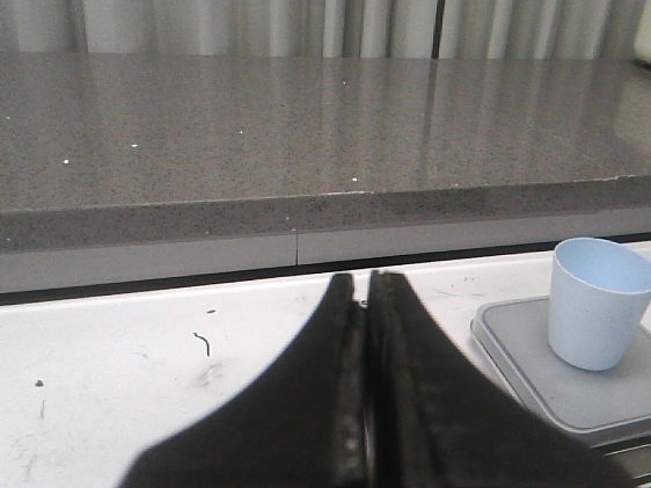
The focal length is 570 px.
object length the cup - 0.101 meters
